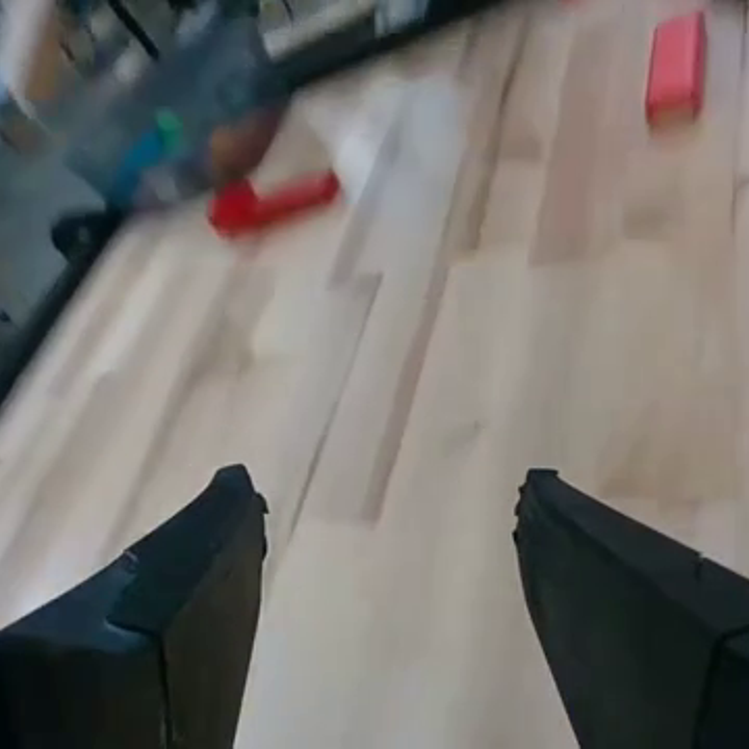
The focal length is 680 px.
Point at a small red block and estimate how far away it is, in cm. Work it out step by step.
Pixel: (673, 102)
Endpoints: (651, 66), (704, 71)
Apparent span = √((704 − 651)² + (71 − 66)²) = 53 px
True span ≈ 2.6 cm
Distance = focal length × true span ÷ apparent span = 680 × 2.6 ÷ 53 = 33.4 cm
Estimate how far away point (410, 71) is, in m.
0.531
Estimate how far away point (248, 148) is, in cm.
57.1
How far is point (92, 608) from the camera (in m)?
0.063
